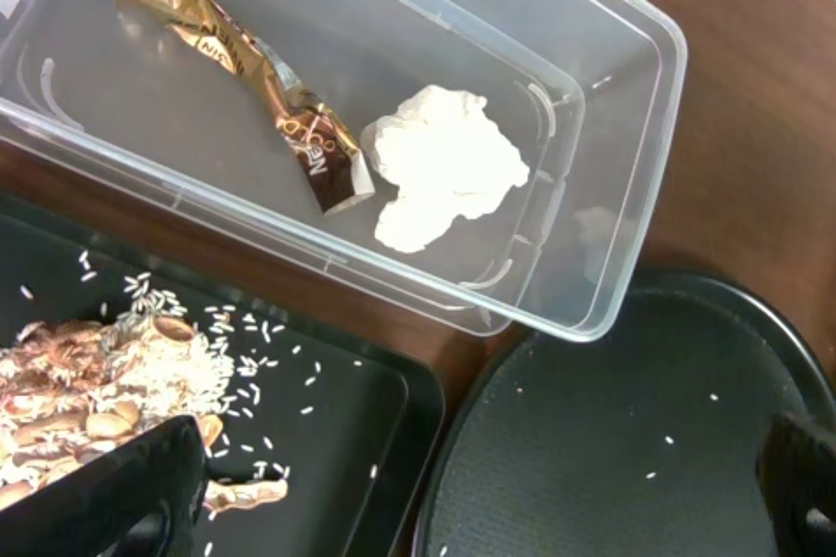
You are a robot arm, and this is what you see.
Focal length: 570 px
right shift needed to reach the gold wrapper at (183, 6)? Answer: Nope.
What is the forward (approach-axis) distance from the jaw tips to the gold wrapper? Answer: About 9.1 inches, forward only.
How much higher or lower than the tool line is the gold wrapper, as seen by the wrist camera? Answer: 2.1 inches up relative to the gripper axis.
